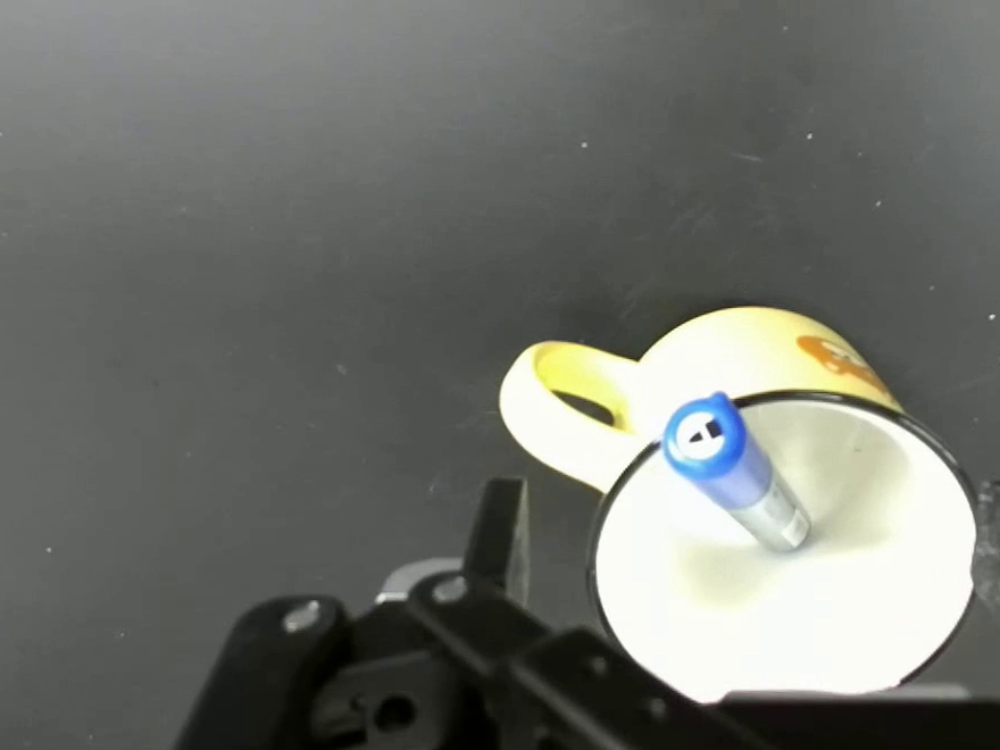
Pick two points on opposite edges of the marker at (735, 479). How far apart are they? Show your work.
Actual span ≈ 1.6 cm
Edge pixels: (707, 497), (769, 458)
Span in pixels = √((769 − 707)² + (497 − 458)²) = 73 px
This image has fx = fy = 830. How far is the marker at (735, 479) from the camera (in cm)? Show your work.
Depth = focal length × actual span / span in pixels = 830 × 1.6 / 73 = 18.2 cm
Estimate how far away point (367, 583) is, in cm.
31.9
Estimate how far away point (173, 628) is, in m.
0.332
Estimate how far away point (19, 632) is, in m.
0.337
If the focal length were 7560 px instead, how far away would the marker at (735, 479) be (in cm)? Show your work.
Depth = focal length × actual span / span in pixels = 7560 × 1.6 / 73 = 165.7 cm
